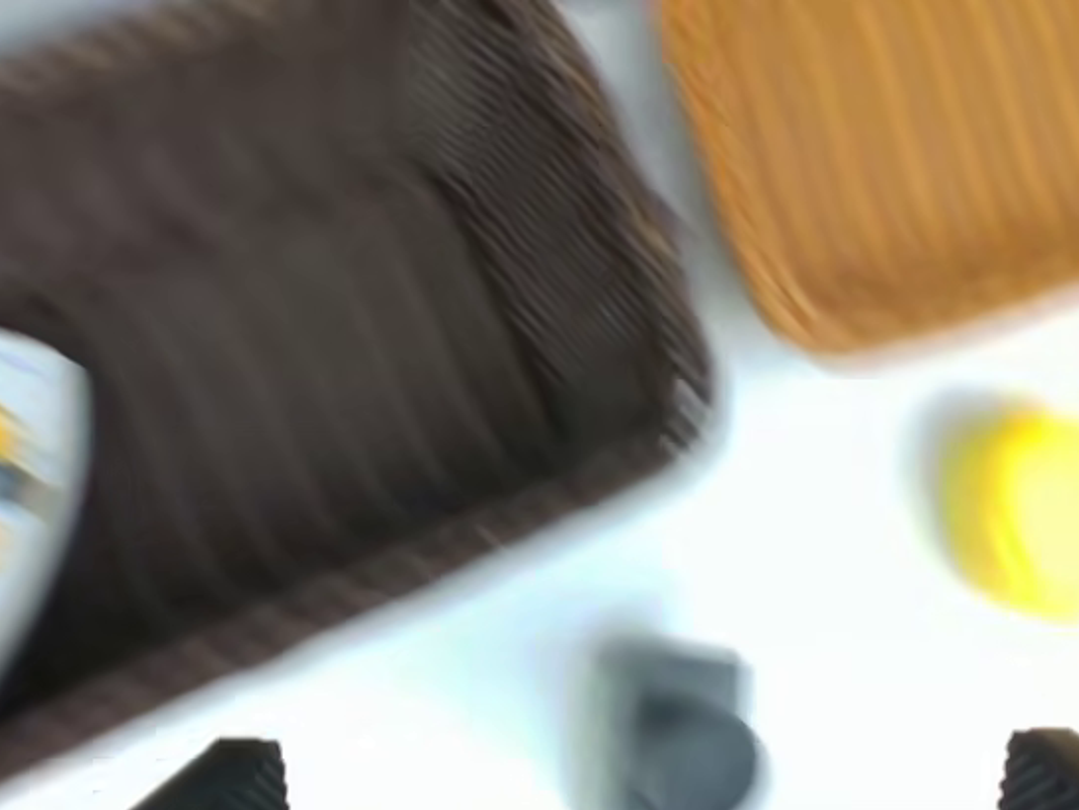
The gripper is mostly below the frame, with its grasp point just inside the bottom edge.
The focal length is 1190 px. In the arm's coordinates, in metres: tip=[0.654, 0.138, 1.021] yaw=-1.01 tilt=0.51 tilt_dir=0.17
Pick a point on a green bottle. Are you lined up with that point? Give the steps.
Green bottle: pixel (668, 759)
Where the gripper would land: (436, 625)
Error right in the image ≈ 0.054 m
Error up in the image ≈ -0.030 m
Image right, in the arm's axes = (cos(yaw), sin(yaw)) = (cos(-1.01), sin(-1.01)) = (0.532, -0.847)
Image up, in the arm's axes = (-sin(yaw), cos(yaw)) = (0.847, 0.532)
Move = error right × image right + error up × image up = 0.054 × (0.532, -0.847) + (-0.030) × (0.847, 0.532) = (0.003, -0.062) m
Target = tip + move = (0.654, 0.138) + (0.003, -0.062) = (0.657, 0.076) m
Length of the move = √(0.003² + (-0.062)²) = 0.062 m
Lined up (within 0.02 m)? 0.062 ≥ 0.02, so no
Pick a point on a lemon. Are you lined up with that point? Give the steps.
Lemon: pixel (1034, 504)
Where the gripper would land: (436, 625)
Error right in the image ≈ 0.202 m
Error up in the image ≈ 0.040 m
Image right, in the arm's axes = (cos(yaw), sin(yaw)) = (cos(-1.01), sin(-1.01)) = (0.532, -0.847)
Image up, in the arm's axes = (-sin(yaw), cos(yaw)) = (0.847, 0.532)
Move = error right × image right + error up × image up = 0.202 × (0.532, -0.847) + 0.040 × (0.847, 0.532) = (0.141, -0.150) m
Target = tip + move = (0.654, 0.138) + (0.141, -0.150) = (0.795, -0.012) m
Length of the move = √(0.141² + (-0.150)²) = 0.206 m
Lined up (within 0.02 m)? 0.206 ≥ 0.02, so no
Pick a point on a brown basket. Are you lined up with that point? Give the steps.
Brown basket: pixel (619, 220)
Where the gripper would land: (436, 625)
Error right in the image ≈ 0.050 m
Error up in the image ≈ 0.125 m
Image right, in the arm's axes = (cos(yaw), sin(yaw)) = (cos(-1.01), sin(-1.01)) = (0.532, -0.847)
Image up, in the arm's axes = (-sin(yaw), cos(yaw)) = (0.847, 0.532)
Move = error right × image right + error up × image up = 0.050 × (0.532, -0.847) + 0.125 × (0.847, 0.532) = (0.132, 0.024) m
Target = tip + move = (0.654, 0.138) + (0.132, 0.024) = (0.786, 0.162) m
Length of the move = √(0.132² + 0.024²) = 0.134 m
Lined up (within 0.02 m)? 0.134 ≥ 0.02, so no
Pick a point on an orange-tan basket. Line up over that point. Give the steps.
Orange-tan basket: pixel (955, 161)
Where the gripper would land: (436, 625)
Error right in the image ≈ 0.201 m
Error up in the image ≈ 0.176 m
Image right, in the arm's axes = (cos(yaw), sin(yaw)) = (cos(-1.01), sin(-1.01)) = (0.532, -0.847)
Image up, in the arm's axes = (-sin(yaw), cos(yaw)) = (0.847, 0.532)
Move = error right × image right + error up × image up = 0.201 × (0.532, -0.847) + 0.176 × (0.847, 0.532) = (0.256, -0.077) m
Target = tip + move = (0.654, 0.138) + (0.256, -0.077) = (0.910, 0.061) m
Length of the move = √(0.256² + (-0.077)²) = 0.267 m
Lined up before moving (within 0.02 m)? 0.267 ≥ 0.02, so no
